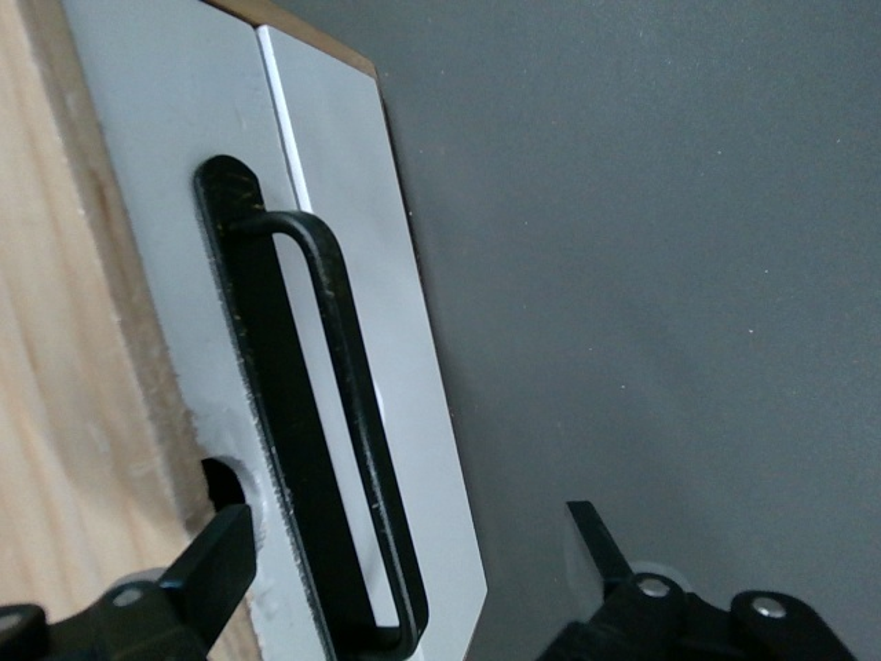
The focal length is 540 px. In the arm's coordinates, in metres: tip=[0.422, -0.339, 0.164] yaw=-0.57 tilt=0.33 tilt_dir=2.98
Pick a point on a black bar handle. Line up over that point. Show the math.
Black bar handle: at (337, 358)
Where the gripper would land: (514, 378)
Gap right in the image: about -0.026 m
Gap up in the image: about 0.053 m
Image right, in the arm's axes = (cos(yaw), sin(yaw)) = (cos(-0.57), sin(-0.57)) = (0.842, -0.540)
Image up, in the arm's axes = (-sin(yaw), cos(yaw)) = (0.540, 0.842)
Move = gap right * image right + gap up * image up = -0.026 * (0.842, -0.540) + 0.053 * (0.540, 0.842) = (0.007, 0.059) m
Goal = tip + move = (0.422, -0.339) + (0.007, 0.059) = (0.429, -0.280) m
Distance to move = sqrt(0.007^2 + 0.059^2) = 0.059 m
Lined up to begin with (within 0.02 m)? 0.059 >= 0.02, so no
